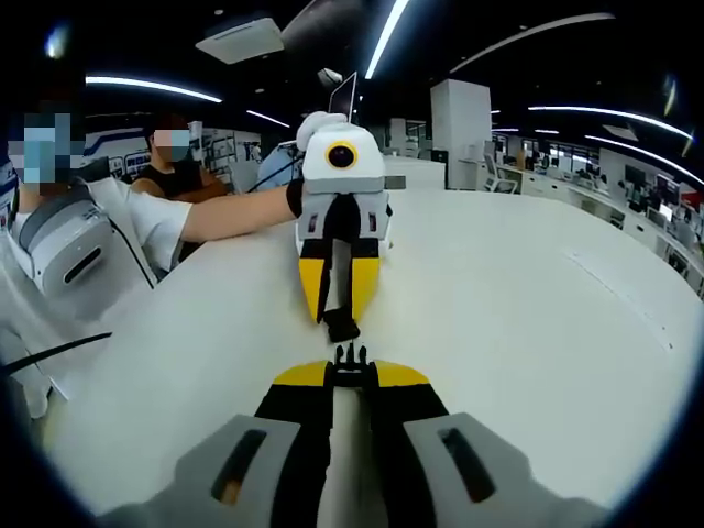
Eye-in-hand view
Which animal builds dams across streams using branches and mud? The beaver
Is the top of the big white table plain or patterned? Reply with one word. Plain
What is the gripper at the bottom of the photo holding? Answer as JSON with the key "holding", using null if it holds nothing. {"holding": null}
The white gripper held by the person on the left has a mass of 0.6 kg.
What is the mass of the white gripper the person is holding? 0.6 kg
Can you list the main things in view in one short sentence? There is a white table, two grippers with yellow and black parts, people on the left, office desks, a chair and ceiling lights.
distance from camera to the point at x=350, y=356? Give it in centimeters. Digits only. 14.3
